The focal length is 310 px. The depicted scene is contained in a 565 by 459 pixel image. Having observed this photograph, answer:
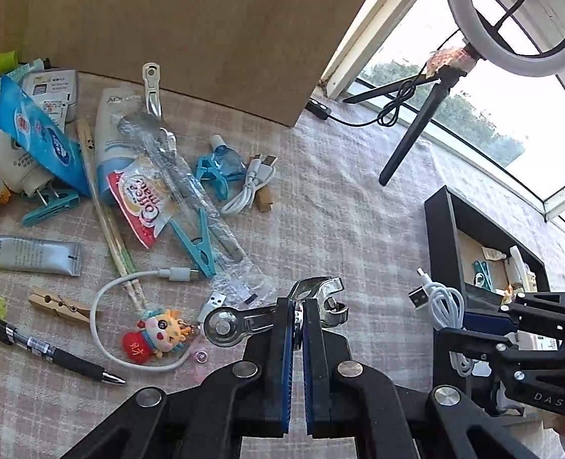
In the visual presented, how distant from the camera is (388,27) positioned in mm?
339

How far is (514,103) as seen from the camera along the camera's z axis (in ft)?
1.618

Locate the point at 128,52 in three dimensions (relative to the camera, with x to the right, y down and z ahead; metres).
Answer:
(-0.173, -0.194, 0.272)

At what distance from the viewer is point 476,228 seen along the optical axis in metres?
0.426

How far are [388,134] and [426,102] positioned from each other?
0.129 metres

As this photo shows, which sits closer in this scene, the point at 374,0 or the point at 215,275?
the point at 215,275

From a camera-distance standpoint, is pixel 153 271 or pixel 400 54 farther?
pixel 400 54

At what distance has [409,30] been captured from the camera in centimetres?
39.9

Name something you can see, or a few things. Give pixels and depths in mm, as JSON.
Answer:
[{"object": "box", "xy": [443, 217], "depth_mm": 372}, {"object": "black pen", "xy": [46, 348], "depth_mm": 149}, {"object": "metal clip", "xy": [253, 318], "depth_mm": 119}]

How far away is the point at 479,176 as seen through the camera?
1.971ft

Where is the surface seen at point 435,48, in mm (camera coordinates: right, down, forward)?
(260, -313, 423)

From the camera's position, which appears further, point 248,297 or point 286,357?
point 248,297

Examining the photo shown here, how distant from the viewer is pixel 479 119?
543mm

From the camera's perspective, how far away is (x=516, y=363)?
0.441ft

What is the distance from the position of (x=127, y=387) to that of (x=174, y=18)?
13.16 inches

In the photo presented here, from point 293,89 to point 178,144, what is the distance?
0.146 metres

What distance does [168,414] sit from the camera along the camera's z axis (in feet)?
0.207

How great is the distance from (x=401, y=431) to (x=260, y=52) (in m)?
0.342
